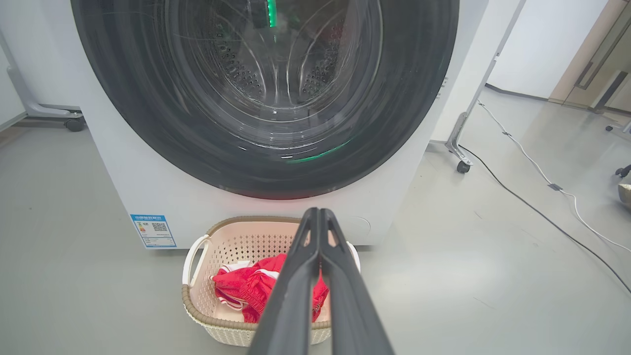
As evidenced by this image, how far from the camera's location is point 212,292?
0.443 metres

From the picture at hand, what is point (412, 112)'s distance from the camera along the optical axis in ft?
1.221

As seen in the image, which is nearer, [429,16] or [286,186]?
[429,16]

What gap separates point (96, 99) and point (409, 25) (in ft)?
1.464

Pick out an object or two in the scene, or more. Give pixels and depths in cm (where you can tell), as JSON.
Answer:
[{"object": "basket", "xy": [197, 306], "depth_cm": 37.9}, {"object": "clothes", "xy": [246, 289]}]

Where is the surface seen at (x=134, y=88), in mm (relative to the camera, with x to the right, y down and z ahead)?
(-245, -135, 317)

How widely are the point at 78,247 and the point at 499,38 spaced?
1.431m

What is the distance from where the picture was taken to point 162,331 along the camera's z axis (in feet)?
1.376

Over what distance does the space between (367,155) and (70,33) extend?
17.33 inches

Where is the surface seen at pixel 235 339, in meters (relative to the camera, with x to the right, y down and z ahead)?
(-0.136, 0.256, 0.403)

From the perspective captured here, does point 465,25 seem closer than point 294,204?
Yes

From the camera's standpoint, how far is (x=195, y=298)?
382 millimetres

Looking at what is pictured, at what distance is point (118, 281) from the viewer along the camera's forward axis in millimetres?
451

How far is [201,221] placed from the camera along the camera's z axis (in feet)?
1.740

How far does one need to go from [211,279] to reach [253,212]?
155mm

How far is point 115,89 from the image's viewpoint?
313 mm

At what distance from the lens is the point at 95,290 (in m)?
0.427

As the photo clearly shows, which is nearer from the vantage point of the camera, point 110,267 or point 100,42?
point 100,42
